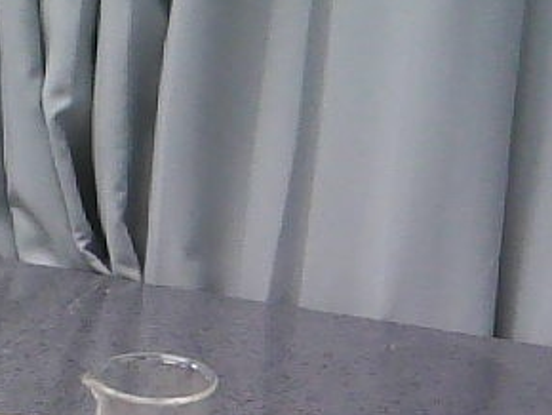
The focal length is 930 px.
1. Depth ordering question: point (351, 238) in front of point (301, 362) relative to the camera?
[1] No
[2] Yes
1
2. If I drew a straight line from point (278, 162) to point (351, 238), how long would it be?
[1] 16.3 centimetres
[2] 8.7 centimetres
2
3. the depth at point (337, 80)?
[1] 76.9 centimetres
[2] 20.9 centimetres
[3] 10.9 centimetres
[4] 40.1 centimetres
1
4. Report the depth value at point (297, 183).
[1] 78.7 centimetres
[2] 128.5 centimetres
1
